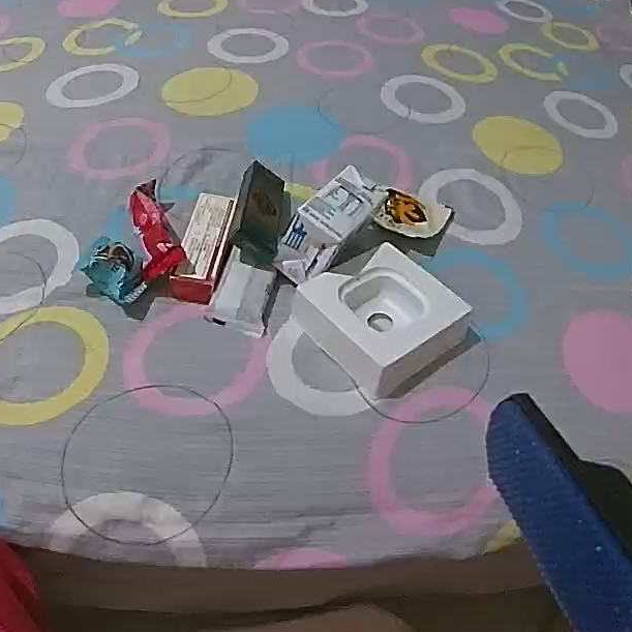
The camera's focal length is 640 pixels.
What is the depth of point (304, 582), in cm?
38.1
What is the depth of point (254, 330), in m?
0.454
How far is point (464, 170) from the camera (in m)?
0.618
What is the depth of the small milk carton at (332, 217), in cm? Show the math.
True size: about 9.6 cm
Edge pixels: (281, 273), (366, 182)
Apparent size = sqrt((366 - 281)^2 + (273 - 182)^2) = 125 px
Depth = focal length * true size / apparent size = 640 * 9.6 / 125 = 49.2 cm
